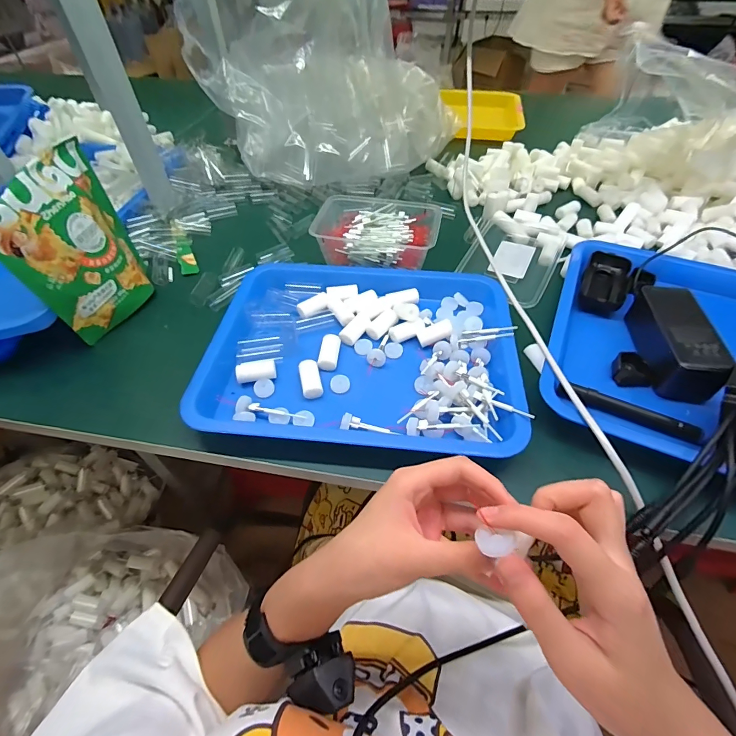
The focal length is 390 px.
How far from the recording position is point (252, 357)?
1.428ft

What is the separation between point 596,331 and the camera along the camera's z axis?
47.6 cm

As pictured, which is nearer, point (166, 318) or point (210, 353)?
point (210, 353)

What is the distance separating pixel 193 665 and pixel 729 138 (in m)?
0.983

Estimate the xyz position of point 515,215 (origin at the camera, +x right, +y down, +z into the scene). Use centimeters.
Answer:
(24.0, -24.8, 62.9)

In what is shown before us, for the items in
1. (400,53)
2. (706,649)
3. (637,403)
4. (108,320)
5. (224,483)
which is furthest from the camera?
(400,53)

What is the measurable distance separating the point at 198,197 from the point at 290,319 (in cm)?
36.6

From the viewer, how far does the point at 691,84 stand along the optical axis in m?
0.580

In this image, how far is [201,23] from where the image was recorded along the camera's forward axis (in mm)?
726

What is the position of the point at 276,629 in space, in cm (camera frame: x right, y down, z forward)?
(-6.7, 19.0, 28.1)

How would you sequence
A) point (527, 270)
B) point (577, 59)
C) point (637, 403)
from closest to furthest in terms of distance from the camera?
point (637, 403) < point (527, 270) < point (577, 59)

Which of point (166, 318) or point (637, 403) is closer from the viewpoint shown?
point (637, 403)

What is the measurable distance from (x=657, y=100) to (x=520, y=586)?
3.449ft

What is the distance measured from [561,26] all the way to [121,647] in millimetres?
2318

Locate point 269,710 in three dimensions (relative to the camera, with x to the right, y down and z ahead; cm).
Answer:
(-6.5, 22.7, 25.6)

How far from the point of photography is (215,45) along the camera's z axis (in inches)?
29.71

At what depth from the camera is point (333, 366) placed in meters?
0.430

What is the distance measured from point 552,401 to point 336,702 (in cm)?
30.4

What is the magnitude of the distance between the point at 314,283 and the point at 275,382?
0.525 ft

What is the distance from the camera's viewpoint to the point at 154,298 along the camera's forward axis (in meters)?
0.521

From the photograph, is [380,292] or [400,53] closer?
[380,292]

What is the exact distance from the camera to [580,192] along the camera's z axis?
696 mm

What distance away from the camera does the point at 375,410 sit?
0.395 metres
